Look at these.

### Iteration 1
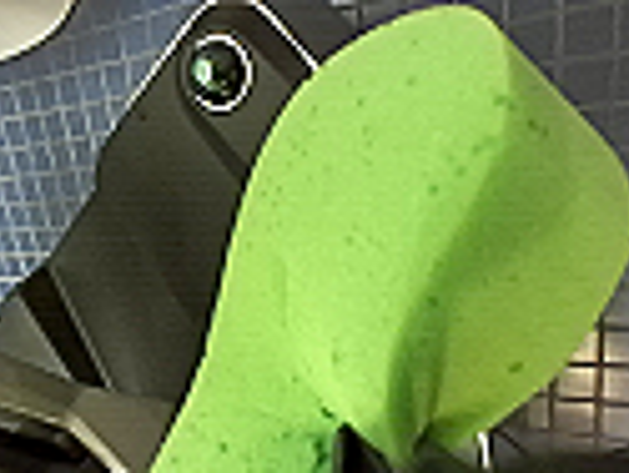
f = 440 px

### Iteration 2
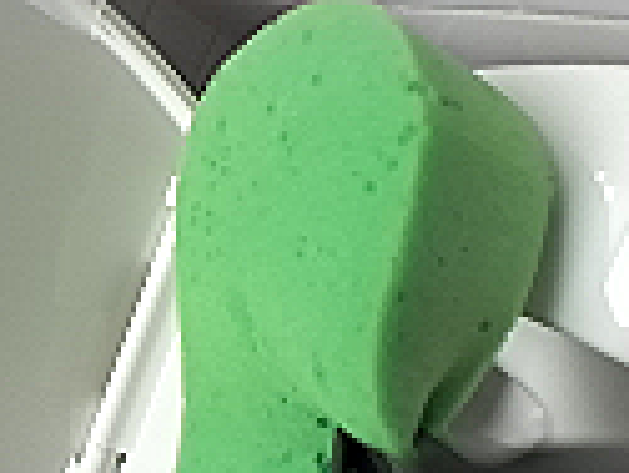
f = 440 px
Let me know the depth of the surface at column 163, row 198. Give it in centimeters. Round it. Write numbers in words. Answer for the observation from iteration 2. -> twenty-seven centimetres
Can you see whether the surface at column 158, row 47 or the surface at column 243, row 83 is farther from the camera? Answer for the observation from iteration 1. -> the surface at column 158, row 47
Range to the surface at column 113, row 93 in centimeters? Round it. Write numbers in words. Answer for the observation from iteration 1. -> sixty-eight centimetres
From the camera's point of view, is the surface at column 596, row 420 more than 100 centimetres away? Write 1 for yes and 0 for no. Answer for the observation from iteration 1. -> 0
